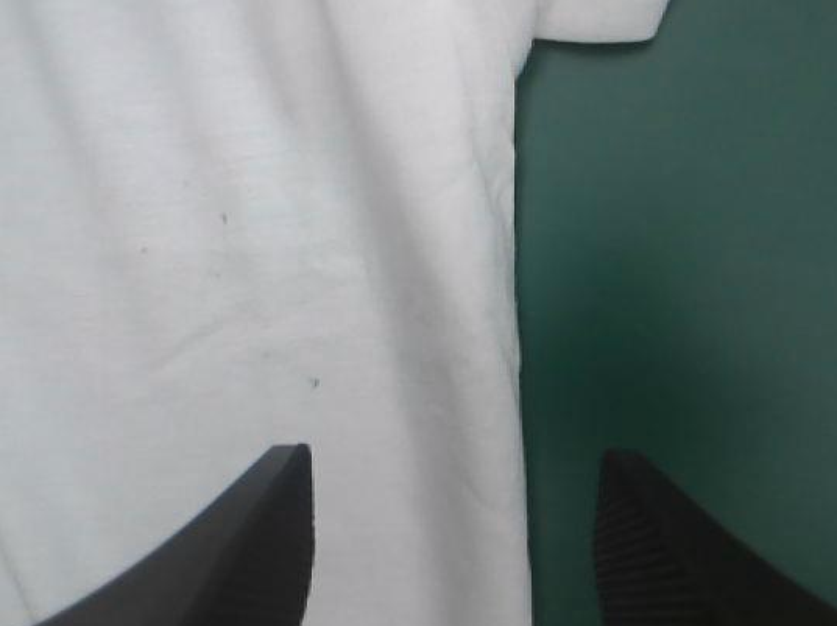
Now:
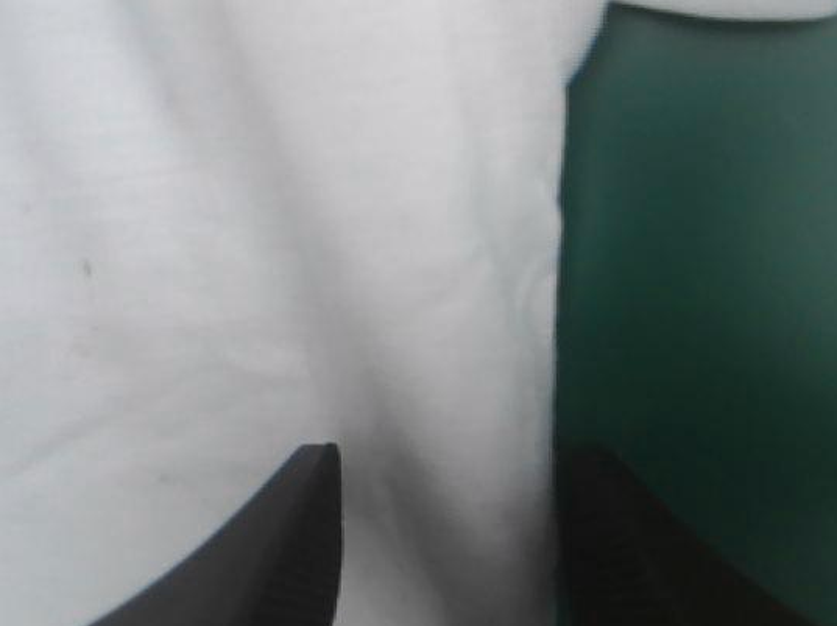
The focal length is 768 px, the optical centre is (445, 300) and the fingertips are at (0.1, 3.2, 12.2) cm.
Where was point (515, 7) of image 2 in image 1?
[489, 32]
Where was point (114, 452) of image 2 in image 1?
[232, 340]
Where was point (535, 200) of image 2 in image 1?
[501, 138]
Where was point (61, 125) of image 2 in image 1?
[214, 128]
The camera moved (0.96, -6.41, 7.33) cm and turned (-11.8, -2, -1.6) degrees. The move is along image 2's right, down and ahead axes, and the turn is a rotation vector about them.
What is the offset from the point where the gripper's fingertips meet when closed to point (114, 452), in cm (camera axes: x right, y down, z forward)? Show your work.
In image 1: (232, 340)
Lens distortion: small
Corrected for the turn = (232, 340) rotated by (11.8, 2, 1.6) degrees = (260, 176)
Disparity in y = 176 - 452 = -276 px
Pixels from centre = 176 - 300 = -124 px
Depth = (focal length * move down - pixels from centre * move ahead) / disparity = (768 * (-6.41) - (-124) * 7.33) / (-276) = (-4922.88 - (-908.92)) / (-276) = -4013.96 / (-276) = 14.5 cm
Right of the camera = (x - centre x) * depth / focal length = (114 - 445) * 14.5 / 768 = -6.2 cm
Down from the camera = (y - centre y) * depth / focal length = (452 - 300) * 14.5 / 768 = 2.9 cm
Offset = (right, down, depth) - fingertips = (-6.2, 2.9, 14.5) - (0.1, 3.2, 12.2) = (-6.3, -0.3, 2.3) cm
If I closed now, would that point be between the fingertips? no
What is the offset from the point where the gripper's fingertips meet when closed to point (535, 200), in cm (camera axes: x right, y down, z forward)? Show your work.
In image 1: (501, 138)
Lens distortion: small
Corrected for the turn = (501, 138) rotated by (11.8, 2, 1.6) degrees = (540, -36)
Disparity in y = -36 - 200 = -236 px
Pixels from centre = -36 - 300 = -336 px
Depth = (focal length * move down - pixels from centre * move ahead) / disparity = (768 * (-6.41) - (-336) * 7.33) / (-236) = (-4922.88 - (-2462.88)) / (-236) = -2460 / (-236) = 10.4 cm
Right of the camera = (x - centre x) * depth / focal length = (535 - 445) * 10.4 / 768 = 1.2 cm
Down from the camera = (y - centre y) * depth / focal length = (200 - 300) * 10.4 / 768 = -1.4 cm
Offset = (right, down, depth) - fingertips = (1.2, -1.4, 10.4) - (0.1, 3.2, 12.2) = (1.1, -4.6, -1.8) cm
If I closed now, would that point be between the fingertips? no
